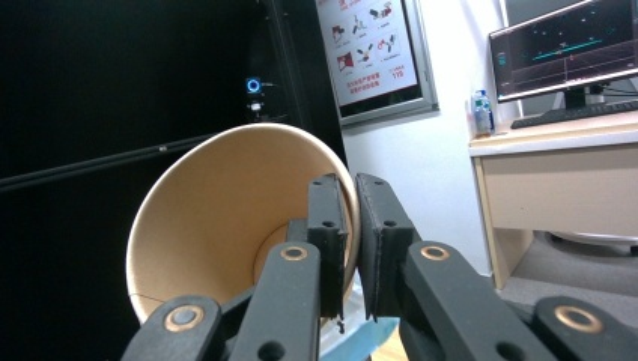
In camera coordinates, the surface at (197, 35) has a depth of 1.439 m.
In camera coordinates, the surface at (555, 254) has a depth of 1.727 m.
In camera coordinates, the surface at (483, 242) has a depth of 1.555 m.
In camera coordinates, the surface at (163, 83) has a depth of 1.331 m.
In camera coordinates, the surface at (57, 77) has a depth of 1.104 m.
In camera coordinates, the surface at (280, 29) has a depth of 1.577 m.
